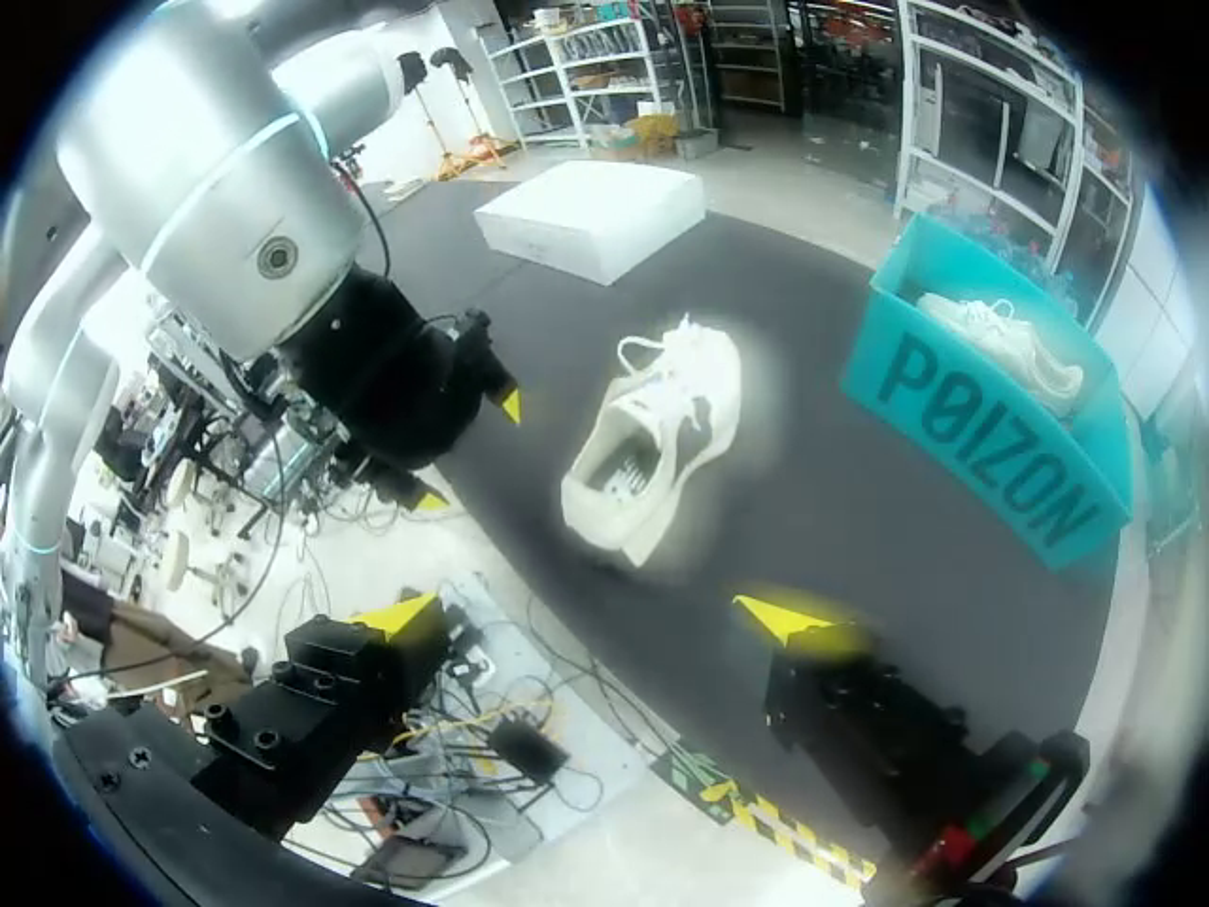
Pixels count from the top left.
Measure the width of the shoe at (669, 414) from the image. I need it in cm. 11.7
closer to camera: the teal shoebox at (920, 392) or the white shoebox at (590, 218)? teal shoebox
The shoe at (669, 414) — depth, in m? 0.333
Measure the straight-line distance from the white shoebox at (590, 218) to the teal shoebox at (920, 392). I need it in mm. 529
